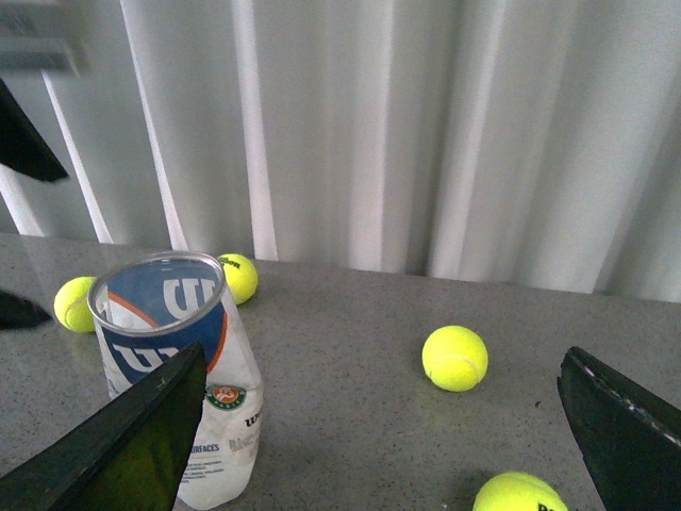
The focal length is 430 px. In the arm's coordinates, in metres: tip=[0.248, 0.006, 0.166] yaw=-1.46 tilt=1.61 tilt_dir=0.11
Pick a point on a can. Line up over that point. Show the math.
Can: pixel (228, 441)
Going straight down, the gripper lands: below the picture
Offset right in the picture ≈ -0.083 m
Offset up in the picture ≈ 0.105 m
Picture right, in the arm's axes = (cos(yaw), sin(yaw)) = (cos(-1.46), sin(-1.46)) = (0.111, -0.994)
Picture up, in the arm's axes = (-sin(yaw), cos(yaw)) = (0.994, 0.111)
Move = offset right * picture right + offset up * picture up = -0.083 * (0.111, -0.994) + 0.105 * (0.994, 0.111) = (0.095, 0.094) m
Goal = tip + move = (0.248, 0.006) + (0.095, 0.094) = (0.343, 0.100) m
Length of the move = sqrt(0.095^2 + 0.094^2) = 0.134 m
Lined up before moving (within 0.02 m)? 0.134 >= 0.02, so no
